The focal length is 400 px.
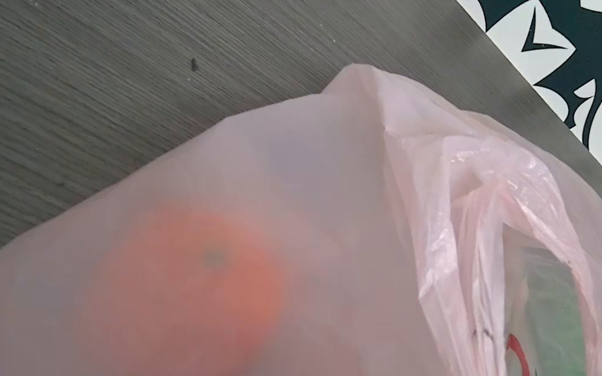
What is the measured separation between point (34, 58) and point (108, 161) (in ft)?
0.178

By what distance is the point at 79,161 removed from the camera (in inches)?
8.68

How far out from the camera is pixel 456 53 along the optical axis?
1.478 ft

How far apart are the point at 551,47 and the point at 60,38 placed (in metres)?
0.586

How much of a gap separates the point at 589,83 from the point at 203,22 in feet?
1.930

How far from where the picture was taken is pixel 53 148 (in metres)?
0.218

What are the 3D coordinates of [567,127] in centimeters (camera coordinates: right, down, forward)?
(47.3, -10.3, 61.5)

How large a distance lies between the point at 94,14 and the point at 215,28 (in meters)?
0.065

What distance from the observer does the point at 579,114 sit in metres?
0.593

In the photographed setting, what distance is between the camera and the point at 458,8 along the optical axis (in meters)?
0.495

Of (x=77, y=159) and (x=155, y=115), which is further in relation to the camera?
(x=155, y=115)

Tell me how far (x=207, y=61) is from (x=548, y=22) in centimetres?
49.6

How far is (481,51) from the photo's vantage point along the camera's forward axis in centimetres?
48.9

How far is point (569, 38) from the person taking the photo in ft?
1.682

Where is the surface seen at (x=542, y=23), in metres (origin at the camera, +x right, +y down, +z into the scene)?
(0.348, -0.226, 0.511)

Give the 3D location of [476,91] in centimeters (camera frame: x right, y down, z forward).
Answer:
(21.2, -11.0, 44.6)

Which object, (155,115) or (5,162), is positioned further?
(155,115)

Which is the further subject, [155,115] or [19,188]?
[155,115]

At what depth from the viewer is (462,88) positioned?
0.431 meters

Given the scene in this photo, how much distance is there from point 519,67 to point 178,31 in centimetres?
51.8

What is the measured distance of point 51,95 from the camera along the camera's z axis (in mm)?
225
